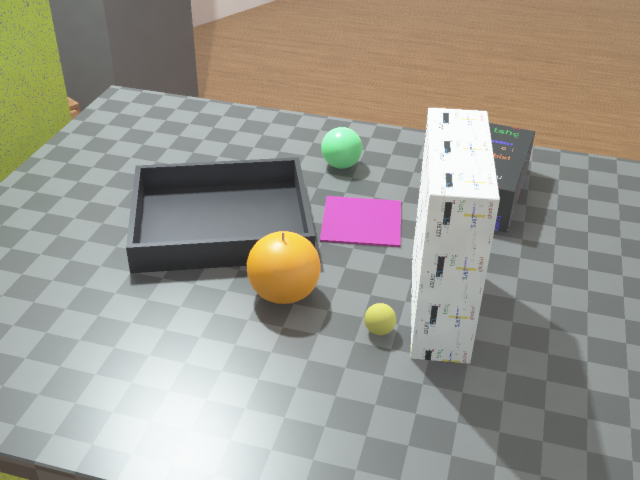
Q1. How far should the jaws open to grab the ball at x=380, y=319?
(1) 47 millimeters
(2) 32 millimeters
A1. 2

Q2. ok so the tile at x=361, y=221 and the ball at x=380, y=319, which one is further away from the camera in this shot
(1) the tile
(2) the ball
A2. 1

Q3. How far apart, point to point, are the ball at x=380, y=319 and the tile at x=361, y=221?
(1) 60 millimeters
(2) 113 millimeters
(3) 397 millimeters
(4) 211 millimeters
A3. 4

